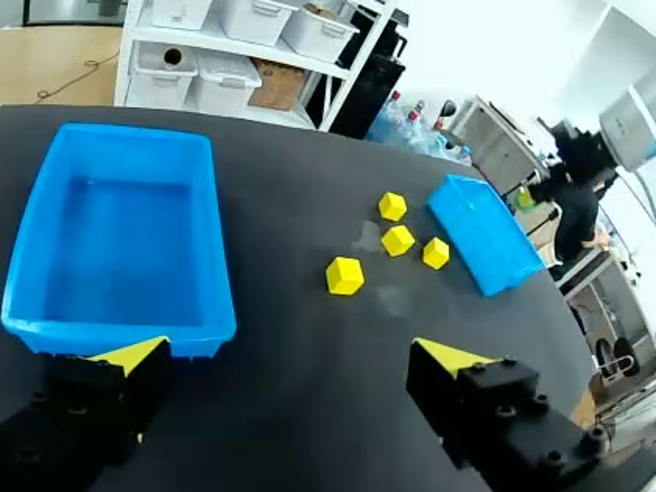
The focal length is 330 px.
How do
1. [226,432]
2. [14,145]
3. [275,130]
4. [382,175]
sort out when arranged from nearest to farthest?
1. [226,432]
2. [14,145]
3. [275,130]
4. [382,175]

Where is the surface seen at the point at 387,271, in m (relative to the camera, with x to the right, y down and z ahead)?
(0.080, 0.035, 0.439)

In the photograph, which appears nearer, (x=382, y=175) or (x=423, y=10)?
(x=382, y=175)

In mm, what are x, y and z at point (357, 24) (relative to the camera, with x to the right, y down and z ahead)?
(203, -1240, 1543)

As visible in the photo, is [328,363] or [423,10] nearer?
[328,363]

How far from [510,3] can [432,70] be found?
992 mm

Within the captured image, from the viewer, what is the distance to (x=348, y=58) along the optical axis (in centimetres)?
156.3

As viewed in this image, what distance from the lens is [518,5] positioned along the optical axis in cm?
180.1

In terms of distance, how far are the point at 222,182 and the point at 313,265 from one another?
156 mm

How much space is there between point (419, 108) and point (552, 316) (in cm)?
191.4

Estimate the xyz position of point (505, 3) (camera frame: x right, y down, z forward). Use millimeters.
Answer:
(1492, -1847, 1782)

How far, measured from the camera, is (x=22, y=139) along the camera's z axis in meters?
0.27

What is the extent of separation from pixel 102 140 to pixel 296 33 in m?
1.37

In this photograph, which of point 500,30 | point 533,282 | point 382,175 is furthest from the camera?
point 500,30

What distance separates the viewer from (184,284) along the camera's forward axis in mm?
287

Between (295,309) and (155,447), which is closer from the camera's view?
(155,447)

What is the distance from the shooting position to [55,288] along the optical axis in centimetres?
21.3

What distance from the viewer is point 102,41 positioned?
168.8 cm

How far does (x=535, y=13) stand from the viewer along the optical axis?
6.136ft

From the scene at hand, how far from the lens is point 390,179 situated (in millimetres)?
602

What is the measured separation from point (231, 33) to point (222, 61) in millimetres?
242

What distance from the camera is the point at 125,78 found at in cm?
108.2
